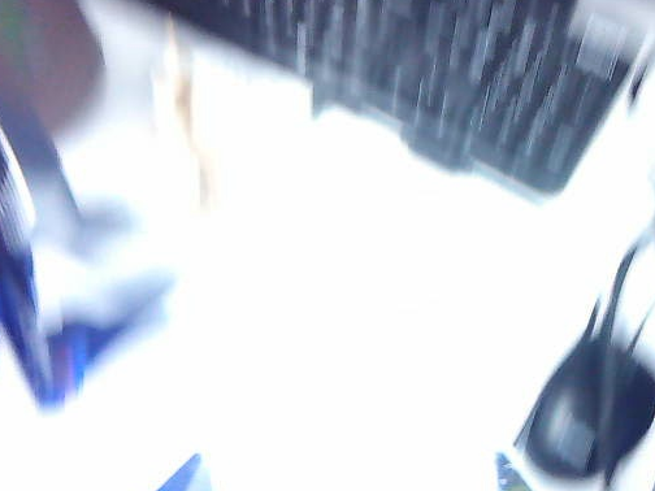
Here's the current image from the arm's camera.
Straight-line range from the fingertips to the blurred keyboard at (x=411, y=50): 36.7 centimeters.
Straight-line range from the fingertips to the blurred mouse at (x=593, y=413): 26.8 centimeters.
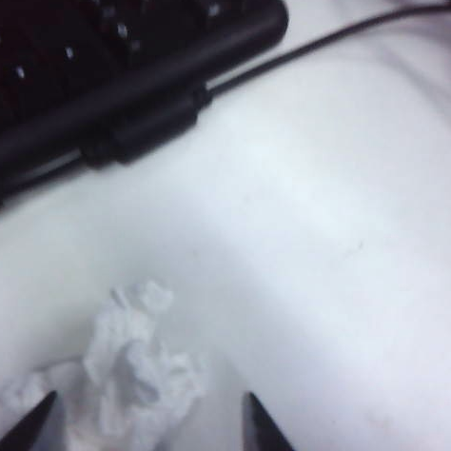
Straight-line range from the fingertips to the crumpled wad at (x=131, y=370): 1.4 centimeters.
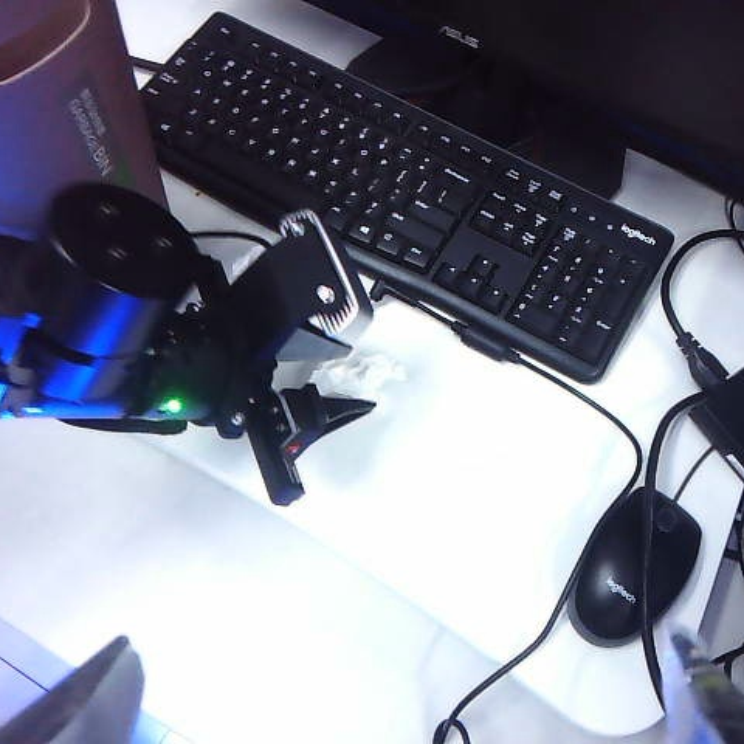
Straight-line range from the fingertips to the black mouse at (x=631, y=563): 36.5 centimeters.
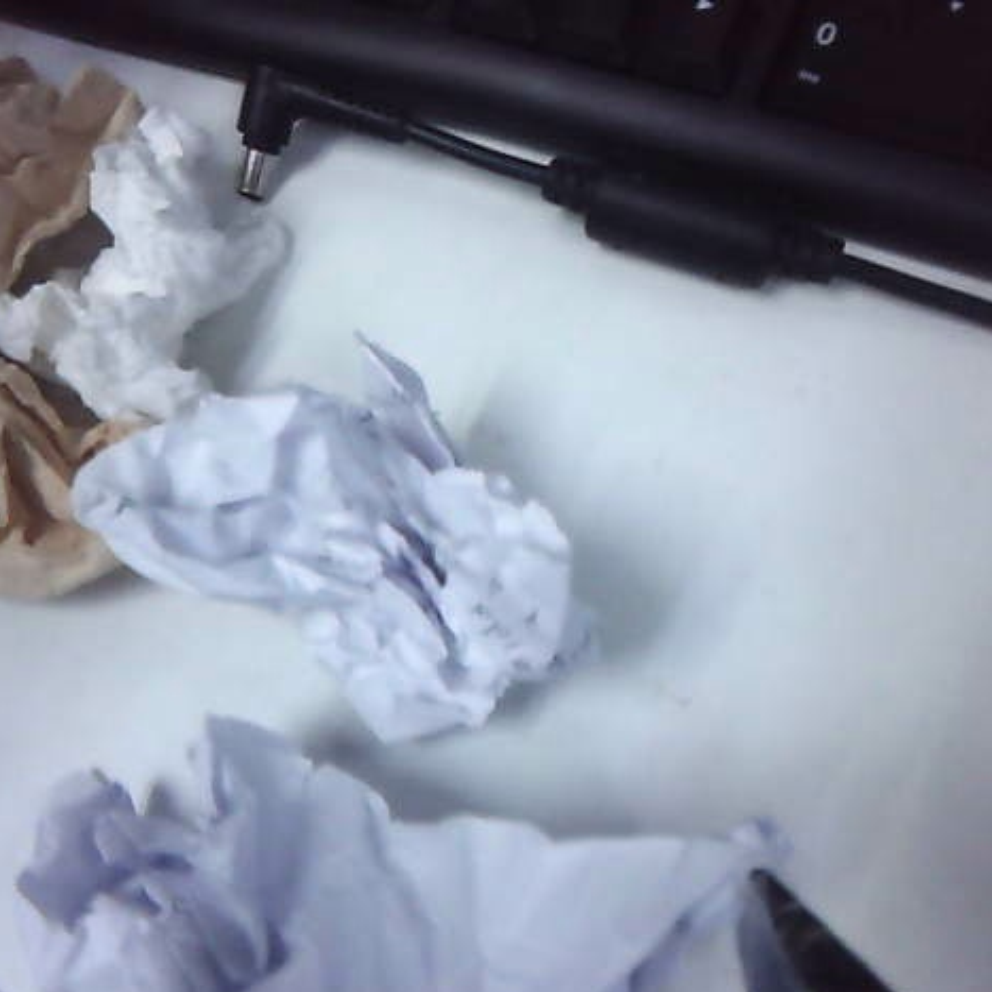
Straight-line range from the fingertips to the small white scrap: 13.5 centimeters.
